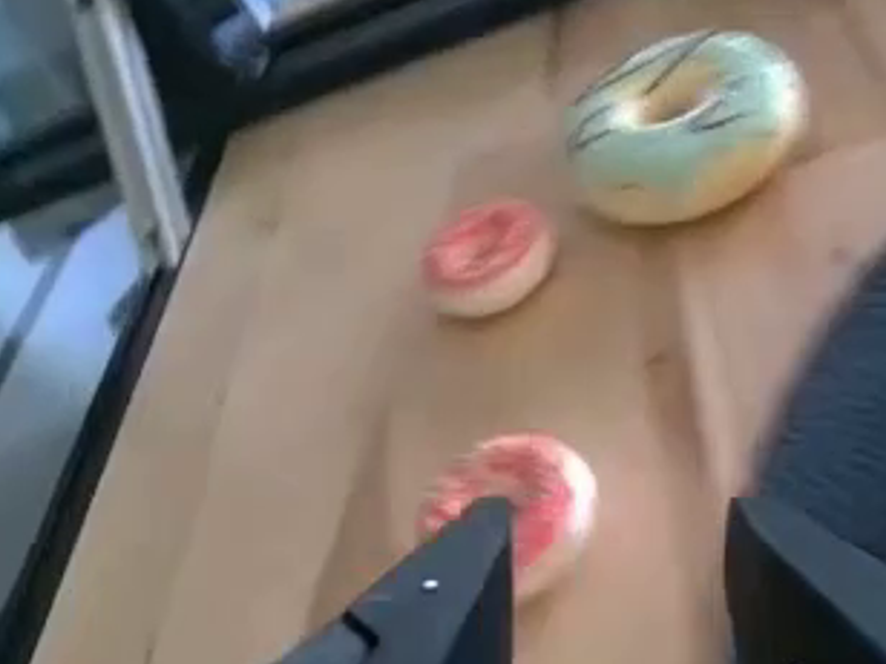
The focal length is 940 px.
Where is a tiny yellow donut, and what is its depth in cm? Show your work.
Position in the image: (686, 125)
Edge pixels: (574, 164), (803, 88)
Span in pixels = sqrt((803 - 574)^2 + (164 - 88)^2) = 241 px
Physical span ≈ 8.0 cm
Depth = focal length * physical span / span in pixels = 940 * 8.0 / 241 = 31.2 cm
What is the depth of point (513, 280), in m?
0.318
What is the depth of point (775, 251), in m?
0.293
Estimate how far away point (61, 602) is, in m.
0.315
